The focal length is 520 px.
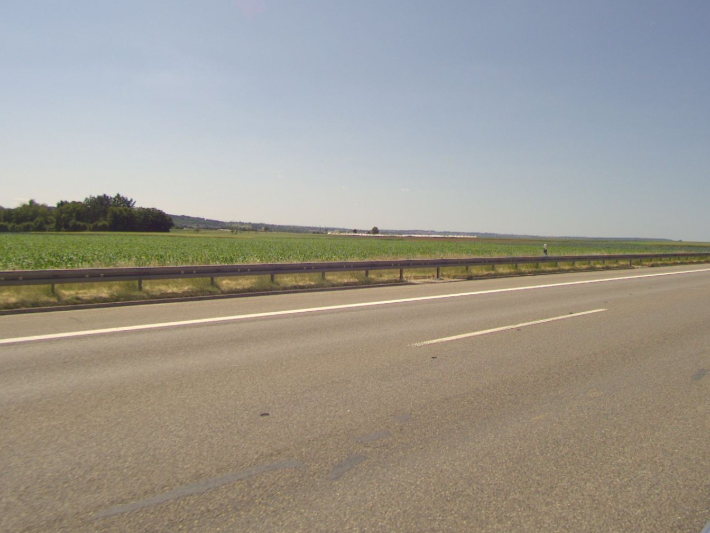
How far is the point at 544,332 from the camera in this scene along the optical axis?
29.2 ft

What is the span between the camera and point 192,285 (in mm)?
13731

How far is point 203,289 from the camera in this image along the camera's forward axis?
44.0 ft

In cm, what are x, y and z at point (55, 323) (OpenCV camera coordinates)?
(-530, 96, 903)

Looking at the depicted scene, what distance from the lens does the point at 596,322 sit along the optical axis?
10065 millimetres

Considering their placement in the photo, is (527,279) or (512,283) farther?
(527,279)

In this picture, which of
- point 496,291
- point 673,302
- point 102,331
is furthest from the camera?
point 496,291

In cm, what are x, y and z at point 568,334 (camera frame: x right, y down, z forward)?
(343, 104, 877)

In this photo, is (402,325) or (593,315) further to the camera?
(593,315)

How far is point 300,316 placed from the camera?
33.8ft

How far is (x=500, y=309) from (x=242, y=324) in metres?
5.69

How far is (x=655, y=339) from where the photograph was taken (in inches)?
333

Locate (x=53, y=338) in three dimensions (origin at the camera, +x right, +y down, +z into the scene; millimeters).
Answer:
(-4502, 1039, 7621)

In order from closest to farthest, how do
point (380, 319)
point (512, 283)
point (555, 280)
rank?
point (380, 319), point (512, 283), point (555, 280)

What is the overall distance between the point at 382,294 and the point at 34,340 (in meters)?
8.93

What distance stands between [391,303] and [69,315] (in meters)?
6.91

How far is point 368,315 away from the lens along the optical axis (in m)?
10.5

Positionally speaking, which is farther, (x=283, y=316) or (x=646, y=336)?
(x=283, y=316)

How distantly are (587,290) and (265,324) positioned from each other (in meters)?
11.2

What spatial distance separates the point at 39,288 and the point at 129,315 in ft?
9.30

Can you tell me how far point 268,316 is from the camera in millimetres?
10202

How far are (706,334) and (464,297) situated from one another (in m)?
6.02

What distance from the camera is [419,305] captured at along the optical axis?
12.2 meters
